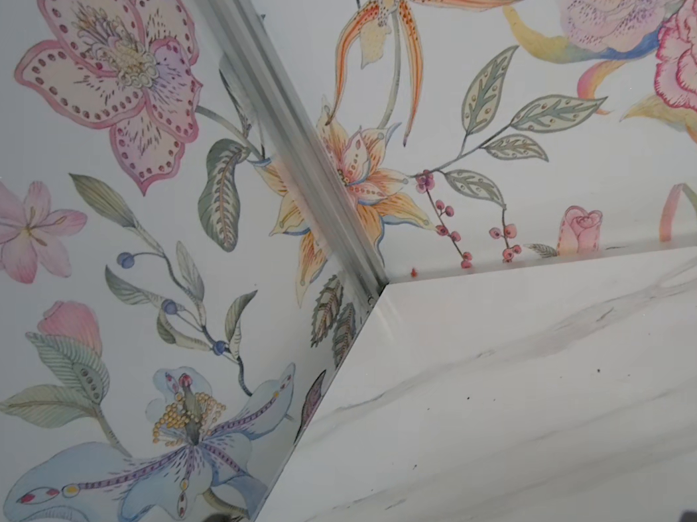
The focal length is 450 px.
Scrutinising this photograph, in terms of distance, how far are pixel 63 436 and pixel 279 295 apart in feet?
0.69

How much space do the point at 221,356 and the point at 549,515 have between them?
1.021ft

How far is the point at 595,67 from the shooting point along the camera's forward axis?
365mm

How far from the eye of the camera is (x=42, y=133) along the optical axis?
0.36 meters

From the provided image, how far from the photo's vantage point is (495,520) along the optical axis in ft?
0.88

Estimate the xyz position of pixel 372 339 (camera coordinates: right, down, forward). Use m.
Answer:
(0.028, 0.080, 0.485)

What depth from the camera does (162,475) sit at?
15.34 inches

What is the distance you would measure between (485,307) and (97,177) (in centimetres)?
33.4

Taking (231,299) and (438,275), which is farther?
(438,275)

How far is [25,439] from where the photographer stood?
0.33 m

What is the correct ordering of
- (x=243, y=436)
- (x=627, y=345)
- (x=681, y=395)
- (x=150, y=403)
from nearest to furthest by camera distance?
(x=681, y=395) → (x=627, y=345) → (x=150, y=403) → (x=243, y=436)

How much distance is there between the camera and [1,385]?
0.33m

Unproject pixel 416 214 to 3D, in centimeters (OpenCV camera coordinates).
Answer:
(8.3, -5.1, 53.2)

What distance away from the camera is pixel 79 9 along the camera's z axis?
15.38 inches

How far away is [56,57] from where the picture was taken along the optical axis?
37.4cm

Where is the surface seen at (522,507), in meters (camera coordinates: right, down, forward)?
(0.111, 0.149, 0.262)

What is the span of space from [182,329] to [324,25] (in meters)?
0.29

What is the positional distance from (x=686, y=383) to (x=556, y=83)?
268 millimetres

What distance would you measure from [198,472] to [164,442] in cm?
4.2

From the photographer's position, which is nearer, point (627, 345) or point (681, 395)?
point (681, 395)

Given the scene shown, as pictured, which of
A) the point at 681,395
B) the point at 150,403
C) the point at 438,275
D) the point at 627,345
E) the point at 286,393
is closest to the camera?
the point at 681,395

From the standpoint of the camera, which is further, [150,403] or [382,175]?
[382,175]

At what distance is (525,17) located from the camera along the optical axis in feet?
1.23
